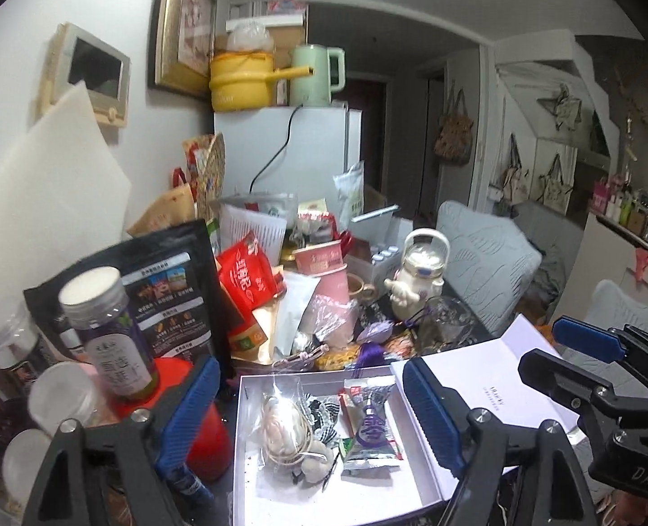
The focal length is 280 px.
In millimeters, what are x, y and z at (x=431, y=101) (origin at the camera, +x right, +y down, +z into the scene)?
(1212, -1807, 2532)

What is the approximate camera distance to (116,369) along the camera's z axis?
165mm

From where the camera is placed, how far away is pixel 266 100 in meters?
0.82

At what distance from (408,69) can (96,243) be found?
3492 millimetres

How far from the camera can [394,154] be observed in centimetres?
345.8

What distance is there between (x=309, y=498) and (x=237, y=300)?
26.9 cm

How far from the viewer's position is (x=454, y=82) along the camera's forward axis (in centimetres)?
180.4

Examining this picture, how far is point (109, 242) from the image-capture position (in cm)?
34.3

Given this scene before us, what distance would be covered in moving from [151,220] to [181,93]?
24.76 inches

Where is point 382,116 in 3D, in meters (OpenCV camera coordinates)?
(0.833, -2.044, 3.407)

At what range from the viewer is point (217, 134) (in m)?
0.50

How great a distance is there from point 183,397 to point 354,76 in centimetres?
399.4

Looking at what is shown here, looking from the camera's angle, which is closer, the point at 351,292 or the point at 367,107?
the point at 351,292

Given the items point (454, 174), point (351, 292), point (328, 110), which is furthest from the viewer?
point (454, 174)

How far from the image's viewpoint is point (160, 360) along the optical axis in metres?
0.24

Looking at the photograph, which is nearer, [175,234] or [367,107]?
[175,234]

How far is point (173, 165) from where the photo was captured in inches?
26.71
